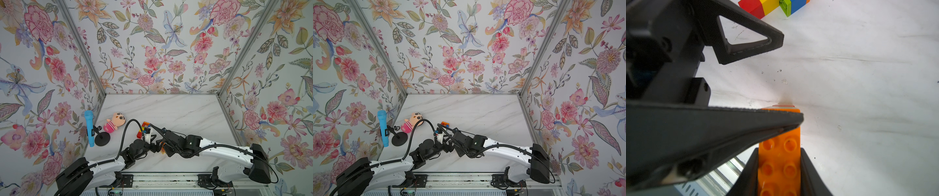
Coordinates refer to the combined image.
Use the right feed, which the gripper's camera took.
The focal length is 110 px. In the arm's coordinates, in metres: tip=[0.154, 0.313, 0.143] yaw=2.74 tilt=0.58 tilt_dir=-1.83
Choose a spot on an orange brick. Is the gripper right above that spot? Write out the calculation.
Orange brick: at (779, 169)
Spot straight below the gripper: (779, 156)
Error right in the image ≈ 0.001 m
Error up in the image ≈ 0.000 m
Image right, in the arm's axes = (cos(yaw), sin(yaw)) = (cos(2.74), sin(2.74)) = (-0.920, 0.391)
Image up, in the arm's axes = (-sin(yaw), cos(yaw)) = (-0.391, -0.920)
Move = error right × image right + error up × image up = 0.001 × (-0.920, 0.391) + 0.000 × (-0.391, -0.920) = (-0.001, 0.000) m
Target = tip + move = (0.154, 0.313) + (-0.001, 0.000) = (0.153, 0.313) m
Length of the move = √((-0.001)² + 0.000²) = 0.001 m
Lined up (within 0.02 m)? 0.001 < 0.02, so yes
